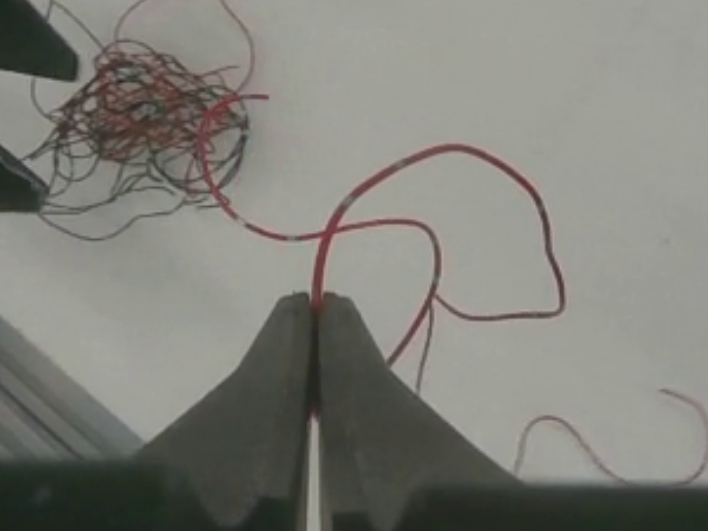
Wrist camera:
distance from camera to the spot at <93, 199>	60.6 cm
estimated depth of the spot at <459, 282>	54.0 cm
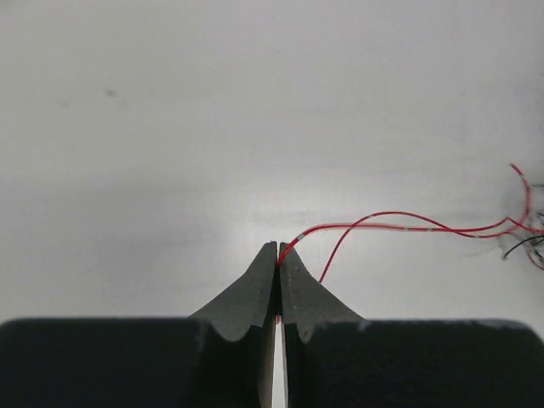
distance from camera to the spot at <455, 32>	34.4 cm
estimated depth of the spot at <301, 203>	31.1 cm
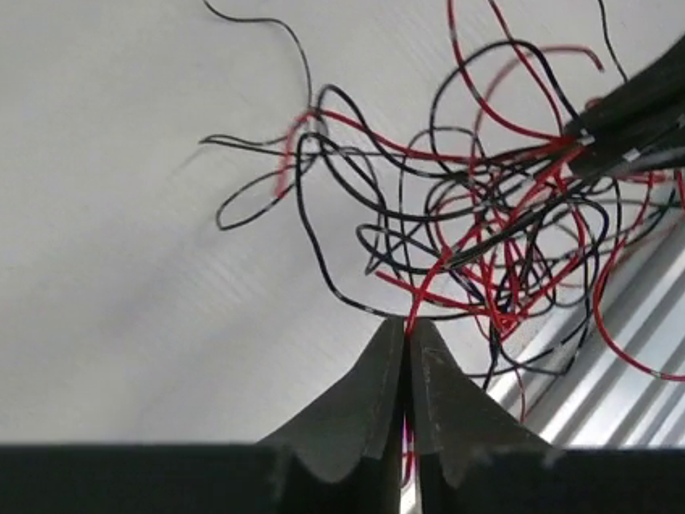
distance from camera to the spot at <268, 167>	31.8 cm
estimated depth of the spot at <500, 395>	34.7 cm
